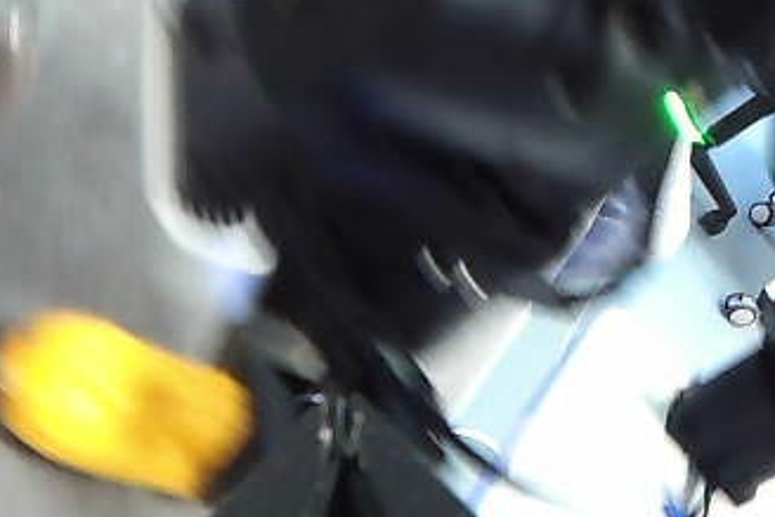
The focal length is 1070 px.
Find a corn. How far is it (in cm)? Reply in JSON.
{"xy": [102, 402], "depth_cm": 31.9}
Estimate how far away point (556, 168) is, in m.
0.214
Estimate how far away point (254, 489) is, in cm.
10.4
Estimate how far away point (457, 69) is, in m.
0.196
